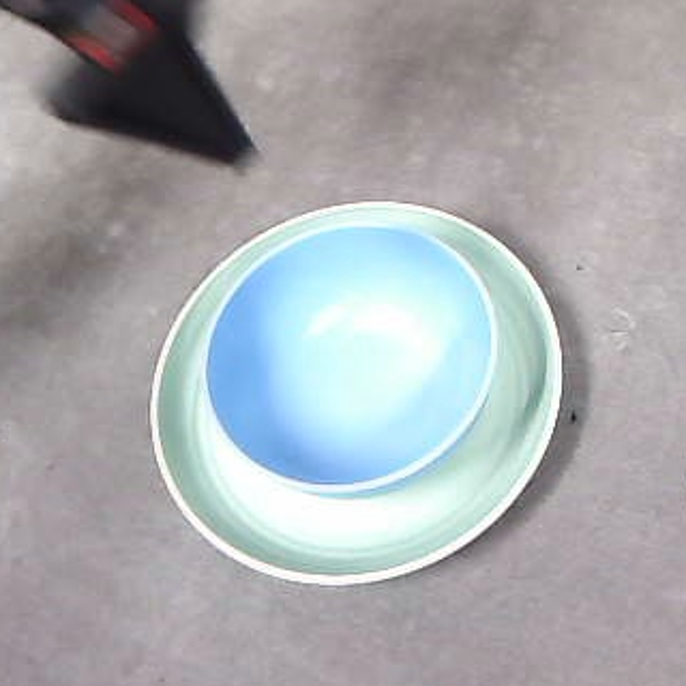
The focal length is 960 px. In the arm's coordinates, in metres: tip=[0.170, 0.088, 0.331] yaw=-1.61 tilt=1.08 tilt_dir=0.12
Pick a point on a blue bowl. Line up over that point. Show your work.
Blue bowl: pixel (350, 363)
Going straight down, the gripper lands: below the picture
Offset right in the picture ≈ -0.076 m
Offset up in the picture ≈ 0.204 m
Picture right, in the arm's axes = (cos(yaw), sin(yaw)) = (cos(-1.61), sin(-1.61)) = (-0.039, -0.999)
Picture up, in the arm's axes = (-sin(yaw), cos(yaw)) = (0.999, -0.039)
Move = offset right × picture right + offset up × picture up = -0.076 × (-0.039, -0.999) + 0.204 × (0.999, -0.039) = (0.207, 0.068) m
New position = tip + move = (0.170, 0.088) + (0.207, 0.068) = (0.377, 0.156) m
Distance to move = √(0.207² + 0.068²) = 0.218 m
Lined up already (within 0.02 m)? 0.218 ≥ 0.02, so no
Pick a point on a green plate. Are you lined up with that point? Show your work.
Green plate: pixel (292, 534)
Going straight down, the gripper lands: below the picture
Offset right in the picture ≈ -0.106 m
Offset up in the picture ≈ 0.120 m
Picture right, in the arm's axes = (cos(yaw), sin(yaw)) = (cos(-1.61), sin(-1.61)) = (-0.039, -0.999)
Picture up, in the arm's axes = (-sin(yaw), cos(yaw)) = (0.999, -0.039)
Move = offset right × picture right + offset up × picture up = -0.106 × (-0.039, -0.999) + 0.120 × (0.999, -0.039) = (0.124, 0.101) m
New position = tip + move = (0.170, 0.088) + (0.124, 0.101) = (0.294, 0.189) m
Distance to move = √(0.124² + 0.101²) = 0.160 m
Lined up (within 0.02 m)? 0.160 ≥ 0.02, so no
